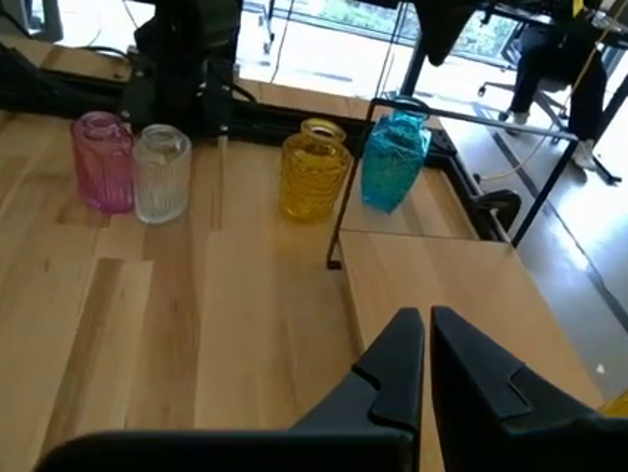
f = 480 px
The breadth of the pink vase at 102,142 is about 5.2 centimeters.
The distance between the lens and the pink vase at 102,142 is 42.4 centimeters.
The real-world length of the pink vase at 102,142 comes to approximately 9.0 centimeters.
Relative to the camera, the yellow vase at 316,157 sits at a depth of 48.8 centimeters.
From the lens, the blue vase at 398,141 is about 53.5 centimeters away.
